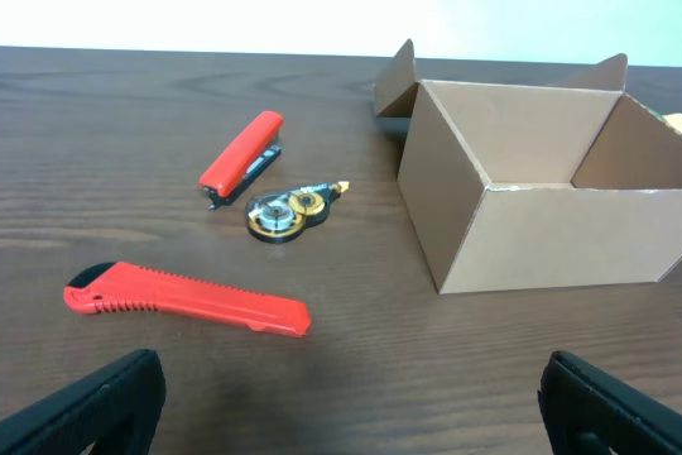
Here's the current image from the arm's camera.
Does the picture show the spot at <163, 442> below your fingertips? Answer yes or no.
Yes
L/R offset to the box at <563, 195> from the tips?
Right by 125mm
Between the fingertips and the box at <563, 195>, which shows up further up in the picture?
The box at <563, 195>
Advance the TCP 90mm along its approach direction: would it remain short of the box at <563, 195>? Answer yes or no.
Yes
